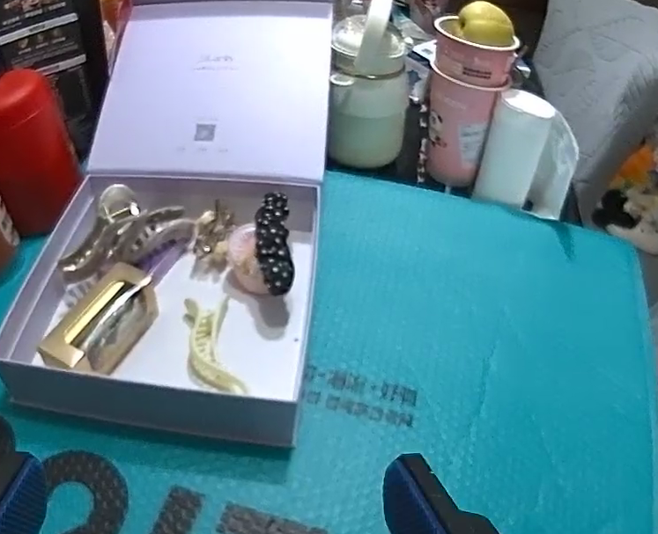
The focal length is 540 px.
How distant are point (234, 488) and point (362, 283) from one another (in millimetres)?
212

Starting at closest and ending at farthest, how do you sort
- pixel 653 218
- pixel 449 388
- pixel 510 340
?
1. pixel 449 388
2. pixel 510 340
3. pixel 653 218

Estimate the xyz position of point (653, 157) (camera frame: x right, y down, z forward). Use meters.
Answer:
(1.240, -0.422, 1.758)

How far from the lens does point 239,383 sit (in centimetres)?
38.4

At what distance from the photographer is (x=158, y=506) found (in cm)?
32.0

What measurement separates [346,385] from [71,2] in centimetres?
46.1

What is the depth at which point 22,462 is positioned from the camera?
0.304 feet

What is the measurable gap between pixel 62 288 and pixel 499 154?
1.464 feet

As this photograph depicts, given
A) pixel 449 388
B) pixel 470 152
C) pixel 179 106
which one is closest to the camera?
pixel 449 388

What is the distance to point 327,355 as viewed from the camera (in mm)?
421

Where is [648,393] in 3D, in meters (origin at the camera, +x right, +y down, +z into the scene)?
(0.286, 0.101, 0.408)

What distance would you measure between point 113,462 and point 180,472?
4.9cm

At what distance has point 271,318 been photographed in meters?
0.44

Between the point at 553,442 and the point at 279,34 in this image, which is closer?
the point at 553,442

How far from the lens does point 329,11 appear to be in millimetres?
534

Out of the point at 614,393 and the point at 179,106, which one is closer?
the point at 614,393

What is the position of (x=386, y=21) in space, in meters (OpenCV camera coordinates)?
(0.063, -0.232, 0.480)

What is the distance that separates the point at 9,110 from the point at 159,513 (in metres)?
0.36

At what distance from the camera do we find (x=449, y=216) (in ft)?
1.76

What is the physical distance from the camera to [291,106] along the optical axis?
497 mm

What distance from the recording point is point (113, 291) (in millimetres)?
392

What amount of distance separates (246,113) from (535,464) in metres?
0.39
